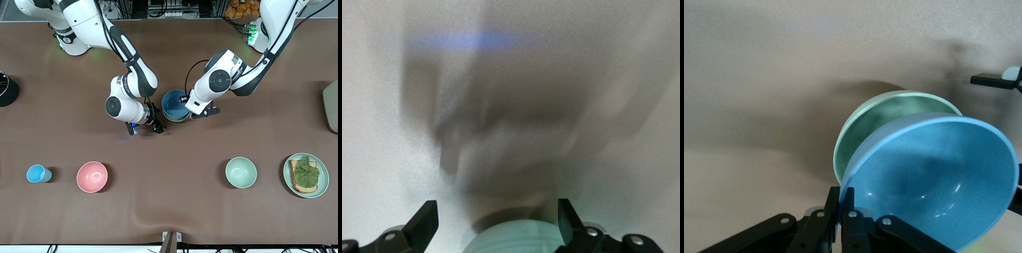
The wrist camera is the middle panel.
Question: Please report the distance between the lens and the pale green wall at (516, 239).
Answer: 15.4 centimetres.

Question: How far does the spot at (381, 121) lie from the point of view of this shot?
Answer: 12.8 centimetres.

Question: Depth estimate for the spot at (371, 36), please.
Answer: 10.1 centimetres.

Question: Between the pale green wall at (516, 239) and the spot at (381, 121), how far is it?
Answer: 12.6 centimetres.

Question: The spot at (569, 62) and the spot at (575, 205): which one is nearer to the camera?
Answer: The spot at (569, 62).

Question: From the camera's viewpoint, is the spot at (438, 191) closer in than the spot at (351, 102)? Reply YES or NO.
Answer: NO.

Question: Estimate, in the real 3D scene, the distance from the spot at (351, 102) to the spot at (371, 36).
Answer: 4.4 centimetres.

